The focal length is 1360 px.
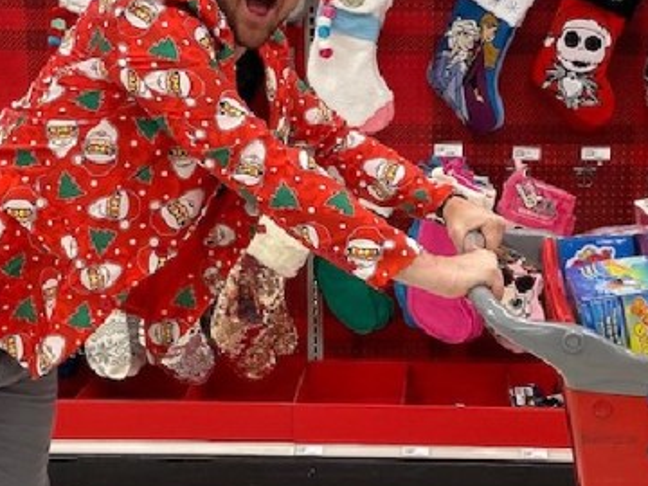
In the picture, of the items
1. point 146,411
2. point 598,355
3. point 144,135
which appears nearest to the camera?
point 598,355

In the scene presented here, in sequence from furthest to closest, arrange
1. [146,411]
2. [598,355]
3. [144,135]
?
[146,411]
[144,135]
[598,355]

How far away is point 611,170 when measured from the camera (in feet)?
14.1

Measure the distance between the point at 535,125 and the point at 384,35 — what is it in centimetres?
55

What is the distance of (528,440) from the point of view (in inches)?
148

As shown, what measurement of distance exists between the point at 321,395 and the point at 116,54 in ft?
8.21

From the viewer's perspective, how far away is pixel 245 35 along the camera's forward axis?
204 cm

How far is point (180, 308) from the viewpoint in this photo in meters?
2.24

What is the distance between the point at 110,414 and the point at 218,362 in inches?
22.7

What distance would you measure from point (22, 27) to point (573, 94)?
1750 mm

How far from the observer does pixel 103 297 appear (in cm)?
210

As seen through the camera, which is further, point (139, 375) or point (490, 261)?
point (139, 375)

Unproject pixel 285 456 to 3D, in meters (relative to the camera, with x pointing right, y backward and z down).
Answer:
(-0.11, -3.78, 0.60)

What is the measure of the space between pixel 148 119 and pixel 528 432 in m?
2.05

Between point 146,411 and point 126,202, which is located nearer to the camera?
point 126,202

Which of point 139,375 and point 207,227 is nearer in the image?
point 207,227

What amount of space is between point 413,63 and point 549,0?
466mm

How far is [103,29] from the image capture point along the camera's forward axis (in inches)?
76.0

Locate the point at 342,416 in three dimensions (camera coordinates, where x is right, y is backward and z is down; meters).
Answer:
(0.05, -3.82, 0.49)

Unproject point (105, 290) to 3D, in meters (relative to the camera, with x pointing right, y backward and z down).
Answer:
(-0.33, -2.08, 0.07)

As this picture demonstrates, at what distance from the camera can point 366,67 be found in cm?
408

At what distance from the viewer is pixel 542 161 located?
14.1 feet

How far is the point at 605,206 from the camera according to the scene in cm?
430
